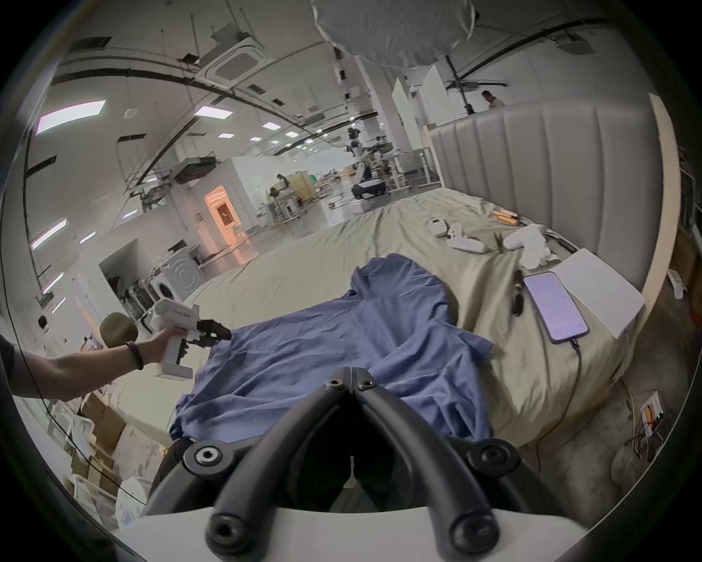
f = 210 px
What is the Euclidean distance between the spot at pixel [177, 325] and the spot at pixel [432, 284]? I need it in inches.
23.6 inches
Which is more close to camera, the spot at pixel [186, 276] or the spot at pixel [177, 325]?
the spot at pixel [177, 325]
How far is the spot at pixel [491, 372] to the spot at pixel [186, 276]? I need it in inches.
129.7 inches
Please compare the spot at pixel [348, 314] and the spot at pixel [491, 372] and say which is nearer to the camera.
the spot at pixel [491, 372]
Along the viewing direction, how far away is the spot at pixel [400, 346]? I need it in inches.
12.3 inches
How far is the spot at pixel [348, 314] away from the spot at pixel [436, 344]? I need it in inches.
8.5 inches
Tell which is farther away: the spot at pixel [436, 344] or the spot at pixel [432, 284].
the spot at pixel [432, 284]
